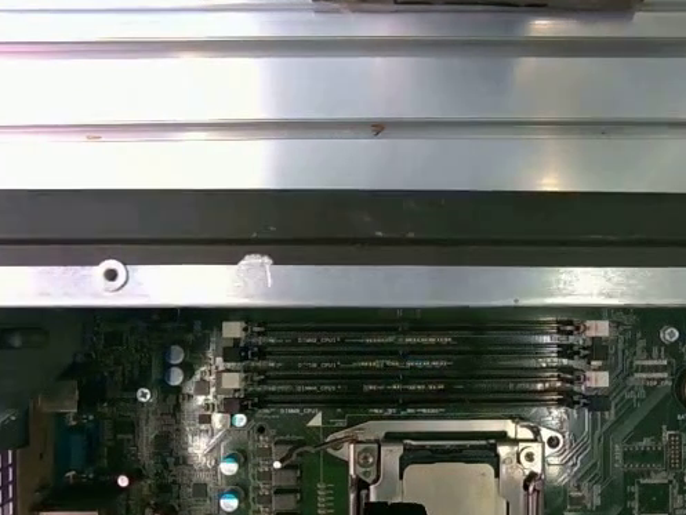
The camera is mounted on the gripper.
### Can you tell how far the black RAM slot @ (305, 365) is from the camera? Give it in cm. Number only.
23.7

